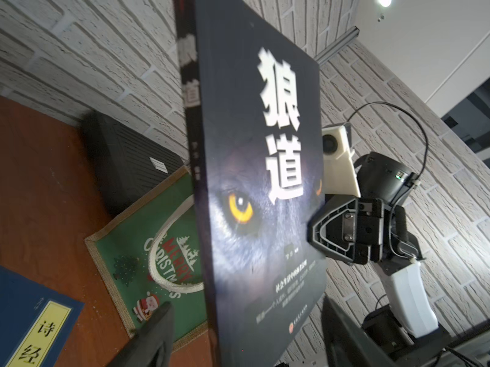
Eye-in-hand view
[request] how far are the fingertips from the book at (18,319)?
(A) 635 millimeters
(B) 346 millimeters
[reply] (B) 346 millimeters
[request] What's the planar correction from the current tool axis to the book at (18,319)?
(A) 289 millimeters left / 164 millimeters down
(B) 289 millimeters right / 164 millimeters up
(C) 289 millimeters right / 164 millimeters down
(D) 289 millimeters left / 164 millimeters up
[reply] (A) 289 millimeters left / 164 millimeters down
